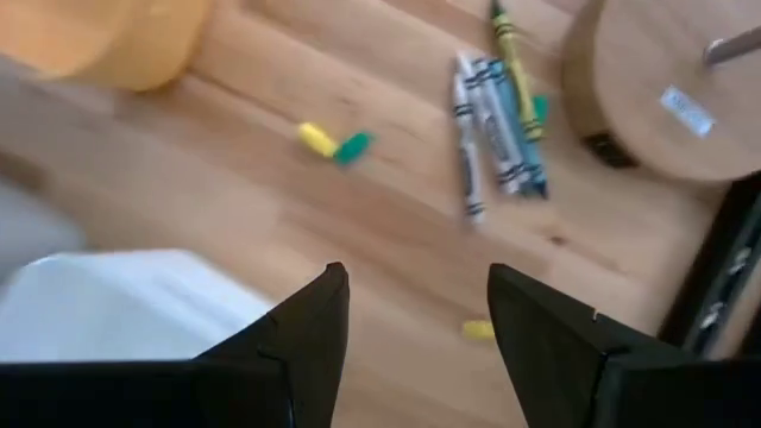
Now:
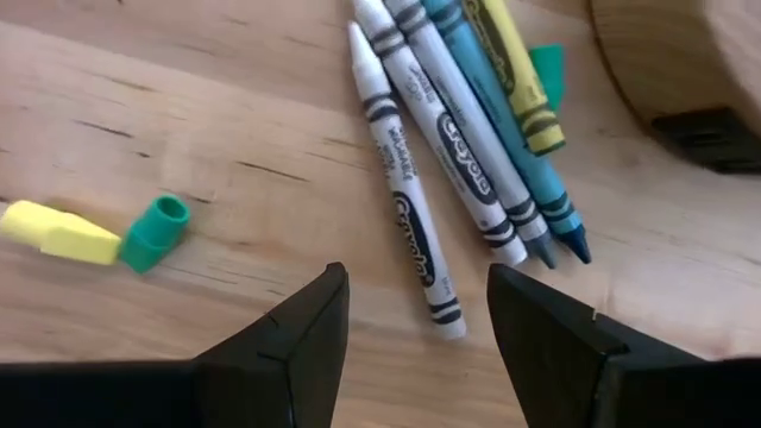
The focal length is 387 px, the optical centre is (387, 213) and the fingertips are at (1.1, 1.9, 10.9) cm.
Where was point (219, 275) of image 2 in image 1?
[375, 172]
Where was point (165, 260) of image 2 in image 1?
[353, 160]
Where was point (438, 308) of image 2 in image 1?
[471, 206]
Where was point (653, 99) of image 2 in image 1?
[582, 127]
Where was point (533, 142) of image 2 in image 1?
[527, 135]
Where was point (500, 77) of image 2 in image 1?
[517, 106]
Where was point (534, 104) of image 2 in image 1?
[530, 119]
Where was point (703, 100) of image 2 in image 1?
[598, 129]
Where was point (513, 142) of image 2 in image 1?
[518, 134]
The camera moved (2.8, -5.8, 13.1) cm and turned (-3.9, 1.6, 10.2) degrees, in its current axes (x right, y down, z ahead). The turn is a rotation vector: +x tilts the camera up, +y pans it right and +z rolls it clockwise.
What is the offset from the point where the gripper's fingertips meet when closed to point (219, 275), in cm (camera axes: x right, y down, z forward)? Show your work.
In image 1: (375, 172)
Lens distortion: small
Without the rotation = (375, 172) rotated by (3.9, -1.6, -10.2) degrees = (355, 149)
Parallax in x = 355 - 219 = 136 px
Pixels from centre = 355 - 387 = -32 px
Depth = (focal length * move right - pixels from centre * move ahead) / parallax = (387 * 2.8 - (-32) * 13.1) / 136 = (1083.6 - (-419.2)) / 136 = 1502.8 / 136 = 11.0 cm
Right of the camera = (x - centre x) * depth / focal length = (219 - 387) * 11.0 / 387 = -4.8 cm
Down from the camera = (y - centre y) * depth / focal length = (275 - 213) * 11.0 / 387 = 1.8 cm
From the fingertips = (right, down, depth) - fingertips = (-4.8, 1.8, 11.0) - (1.1, 1.9, 10.9) = (-5.9, -0.1, 0.1) cm
Is that point where the fingertips would close? no
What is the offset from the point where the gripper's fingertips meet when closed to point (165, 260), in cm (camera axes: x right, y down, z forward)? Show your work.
In image 1: (353, 160)
Lens distortion: small
Without the rotation = (353, 160) rotated by (3.9, -1.6, -10.2) degrees = (330, 141)
Parallax in x = 330 - 165 = 165 px
Pixels from centre = 330 - 387 = -57 px
Depth = (focal length * move right - pixels from centre * move ahead) / parallax = (387 * 2.8 - (-57) * 13.1) / 165 = (1083.6 - (-746.7)) / 165 = 1830.3 / 165 = 11.1 cm
Right of the camera = (x - centre x) * depth / focal length = (165 - 387) * 11.1 / 387 = -6.4 cm
Down from the camera = (y - centre y) * depth / focal length = (260 - 213) * 11.1 / 387 = 1.3 cm
From the fingertips = (right, down, depth) - fingertips = (-6.4, 1.3, 11.1) - (1.1, 1.9, 10.9) = (-7.5, -0.6, 0.2) cm
Is that point where the fingertips would close? no
